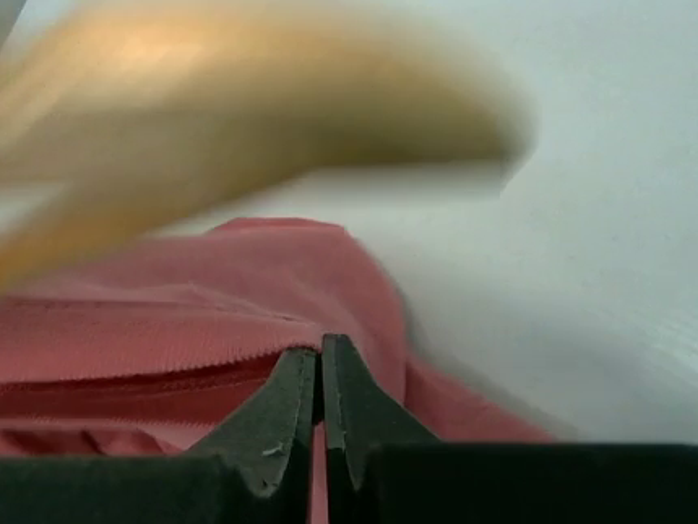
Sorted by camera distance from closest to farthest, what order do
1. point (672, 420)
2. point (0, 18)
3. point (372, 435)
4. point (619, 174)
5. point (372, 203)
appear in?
1. point (372, 435)
2. point (672, 420)
3. point (619, 174)
4. point (372, 203)
5. point (0, 18)

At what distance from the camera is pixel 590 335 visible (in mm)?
301

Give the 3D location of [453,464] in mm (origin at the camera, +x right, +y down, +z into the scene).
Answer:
(6, 11, 35)

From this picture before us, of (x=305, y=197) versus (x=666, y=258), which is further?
(x=305, y=197)

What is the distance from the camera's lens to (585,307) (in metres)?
0.305

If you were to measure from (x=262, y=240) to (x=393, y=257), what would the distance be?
74 millimetres

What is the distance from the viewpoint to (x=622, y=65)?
0.320m

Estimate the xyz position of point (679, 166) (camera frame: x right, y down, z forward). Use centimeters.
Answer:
(15.3, -4.4, 29.8)

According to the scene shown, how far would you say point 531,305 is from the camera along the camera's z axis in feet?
1.040

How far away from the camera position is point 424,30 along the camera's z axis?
0.380m

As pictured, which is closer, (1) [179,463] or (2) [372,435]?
(1) [179,463]

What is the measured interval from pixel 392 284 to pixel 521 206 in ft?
0.264

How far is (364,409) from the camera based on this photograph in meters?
0.097

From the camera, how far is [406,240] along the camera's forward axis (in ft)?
1.170

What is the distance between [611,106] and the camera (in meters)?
0.319

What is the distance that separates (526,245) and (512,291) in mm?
24

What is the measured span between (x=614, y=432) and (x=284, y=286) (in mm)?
166

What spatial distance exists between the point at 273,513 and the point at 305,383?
65mm

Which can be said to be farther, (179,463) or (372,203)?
(372,203)

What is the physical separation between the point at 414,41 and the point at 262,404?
32.4 cm

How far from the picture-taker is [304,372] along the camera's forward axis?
0.379 ft

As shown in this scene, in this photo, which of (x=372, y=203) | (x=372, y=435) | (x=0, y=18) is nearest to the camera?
(x=372, y=435)

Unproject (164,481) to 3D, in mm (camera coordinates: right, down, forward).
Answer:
(-10, 12, 34)
